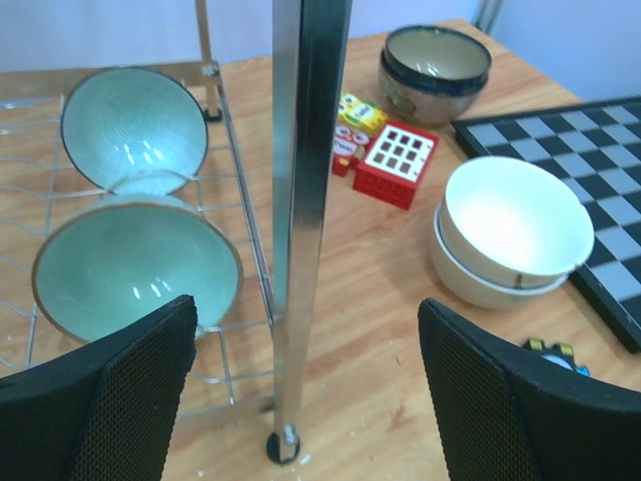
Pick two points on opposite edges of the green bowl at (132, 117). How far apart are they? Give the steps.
Real size ≈ 11.2 cm
Opposite edges: (60, 125), (207, 134)
Size in the image = sqrt((207 - 60)^2 + (134 - 125)^2) = 147 px
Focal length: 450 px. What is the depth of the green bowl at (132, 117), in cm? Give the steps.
Depth = focal length * real size / size in the image = 450 * 11.2 / 147 = 34.3 cm
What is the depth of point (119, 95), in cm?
34.9
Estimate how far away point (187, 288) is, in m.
0.301
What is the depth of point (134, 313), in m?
0.300
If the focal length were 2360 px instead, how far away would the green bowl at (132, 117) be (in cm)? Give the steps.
Depth = focal length * real size / size in the image = 2360 * 11.2 / 147 = 179.8 cm
